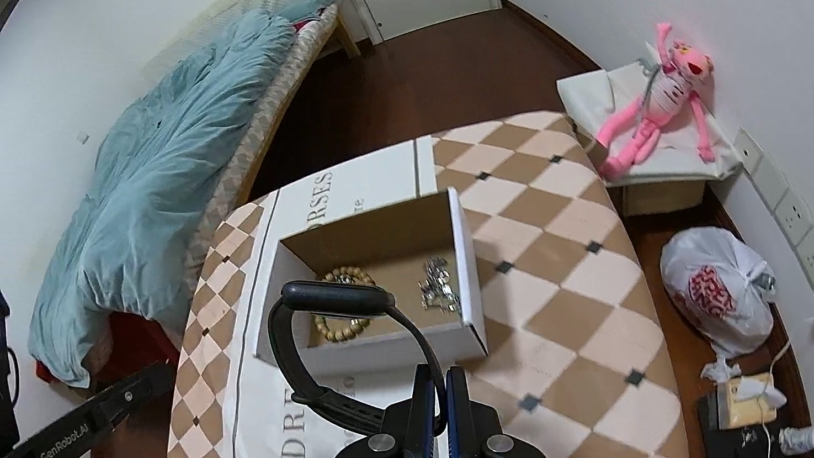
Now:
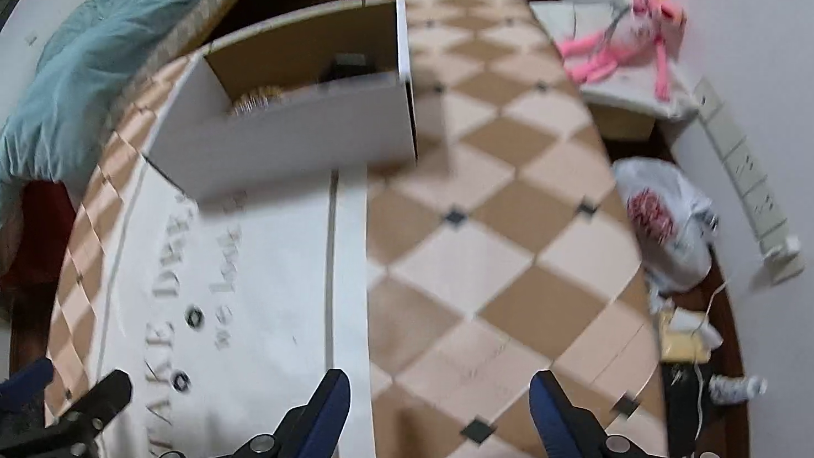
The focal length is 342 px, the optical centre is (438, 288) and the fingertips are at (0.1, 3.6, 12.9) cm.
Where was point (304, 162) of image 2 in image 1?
[397, 364]
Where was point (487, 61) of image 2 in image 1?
[542, 224]
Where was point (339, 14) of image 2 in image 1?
[399, 205]
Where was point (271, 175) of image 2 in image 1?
[372, 368]
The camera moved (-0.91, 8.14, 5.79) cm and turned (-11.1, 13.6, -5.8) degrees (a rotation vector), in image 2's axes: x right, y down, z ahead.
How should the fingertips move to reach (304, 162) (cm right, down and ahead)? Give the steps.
Match in image 1: (397, 364)
Lens distortion: too large to triangulate
Estimated depth ≈ 19.5 cm
Right of the camera ≈ -8.5 cm
Down from the camera ≈ -8.1 cm
From the fingertips = (right, down, depth) − fingertips = (-8.5, -8.1, 19.5) − (0.1, 3.6, 12.9) = (-8.6, -11.7, 6.6) cm
Between the fingers? no
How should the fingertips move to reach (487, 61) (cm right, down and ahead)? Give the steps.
Match in image 1: (542, 224)
Lens distortion: too large to triangulate
Estimated depth ≈ 24.6 cm
Right of the camera ≈ 4.2 cm
Down from the camera ≈ -19.7 cm
From the fingertips = (right, down, depth) − fingertips = (4.2, -19.7, 24.6) − (0.1, 3.6, 12.9) = (4.1, -23.3, 11.7) cm
Between the fingers? no
